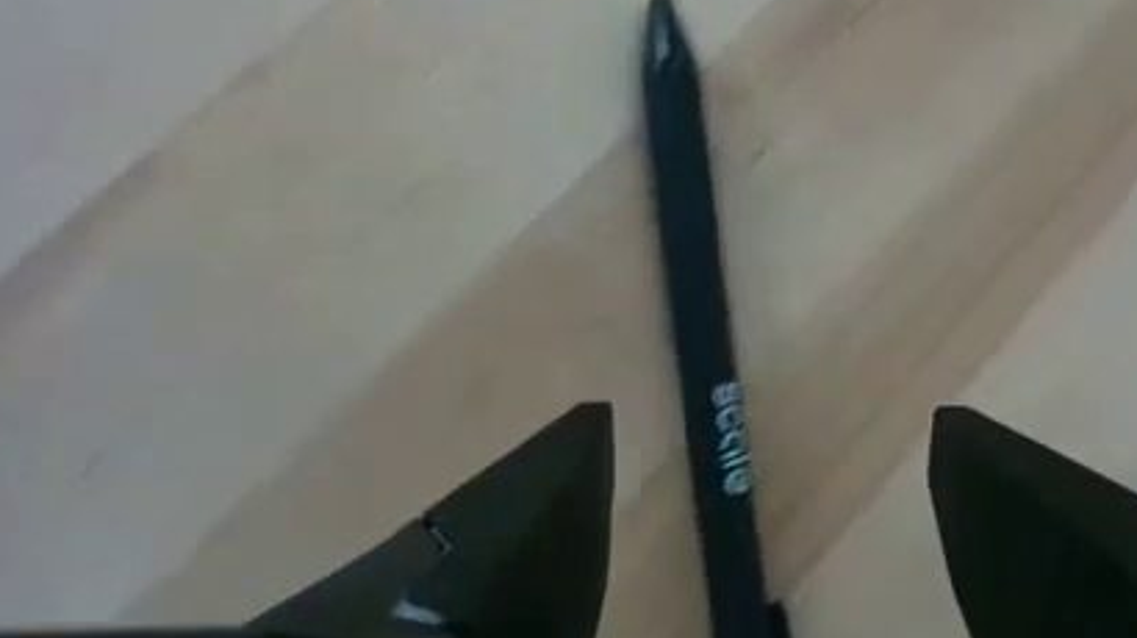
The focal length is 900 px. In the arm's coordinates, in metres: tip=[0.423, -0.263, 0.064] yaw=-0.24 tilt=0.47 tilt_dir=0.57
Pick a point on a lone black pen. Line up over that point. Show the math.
Lone black pen: at (708, 389)
Going straight down, the gripper lands at: (688, 408)
Gap right in the picture ≈ 0.003 m
Gap up in the picture ≈ 0.003 m
Picture right, in the arm's axes = (cos(yaw), sin(yaw)) = (cos(-0.24), sin(-0.24)) = (0.971, -0.238)
Picture up, in the arm's axes = (-sin(yaw), cos(yaw)) = (0.238, 0.971)
Move = gap right × picture right + gap up × picture up = 0.003 × (0.971, -0.238) + 0.003 × (0.238, 0.971) = (0.004, 0.002) m
Target = tip + move = (0.423, -0.263) + (0.004, 0.002) = (0.427, -0.261) m
Length of the move = √(0.004² + 0.002²) = 0.004 m
Lined up to begin with (within 0.02 m)? 0.004 < 0.02, so yes
